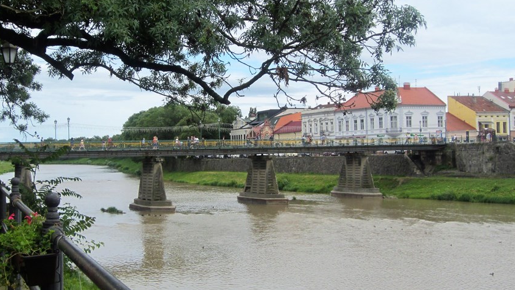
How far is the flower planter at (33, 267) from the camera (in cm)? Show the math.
Opposite edges: (14, 264), (58, 264)
Real size ≈ 19.5 cm
Size in the image = 58 − 14 = 44 px
Focal length ≈ 590 px
Depth = focal length × real size / size in the image = 590 × 19.5 / 44 = 261.5 cm
